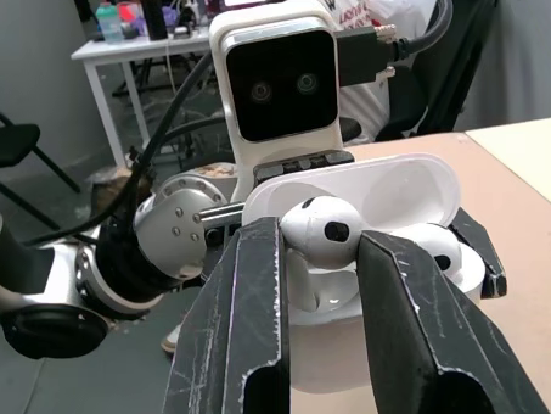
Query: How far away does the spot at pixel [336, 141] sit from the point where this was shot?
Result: The depth is 19.1 cm.
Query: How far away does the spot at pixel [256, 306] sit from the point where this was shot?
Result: The depth is 6.7 cm.
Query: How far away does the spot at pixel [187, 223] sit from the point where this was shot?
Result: The depth is 27.2 cm.
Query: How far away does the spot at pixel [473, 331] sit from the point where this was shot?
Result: The depth is 6.5 cm.
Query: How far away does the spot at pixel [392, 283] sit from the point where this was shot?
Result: The depth is 7.5 cm.
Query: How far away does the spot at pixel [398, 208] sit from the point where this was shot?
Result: The depth is 14.3 cm.
